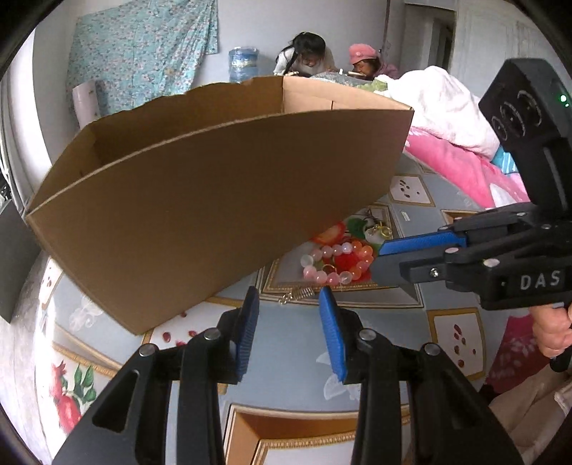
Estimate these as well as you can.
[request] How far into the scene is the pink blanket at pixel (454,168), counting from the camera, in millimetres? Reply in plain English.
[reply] The pink blanket at pixel (454,168) sits about 277 millimetres away.
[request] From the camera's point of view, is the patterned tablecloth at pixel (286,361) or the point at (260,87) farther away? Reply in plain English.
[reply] It would be the point at (260,87).
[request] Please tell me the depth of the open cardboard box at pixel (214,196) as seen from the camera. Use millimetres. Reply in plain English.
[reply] Around 93 millimetres.
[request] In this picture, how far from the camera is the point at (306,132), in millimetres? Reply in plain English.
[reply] Depth: 100 millimetres.
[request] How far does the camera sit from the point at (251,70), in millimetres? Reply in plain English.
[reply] Its depth is about 1358 millimetres.
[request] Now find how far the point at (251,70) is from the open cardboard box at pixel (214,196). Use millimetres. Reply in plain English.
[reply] Roughly 1857 millimetres.
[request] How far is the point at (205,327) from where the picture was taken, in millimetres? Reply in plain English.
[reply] Looks like 126 millimetres.
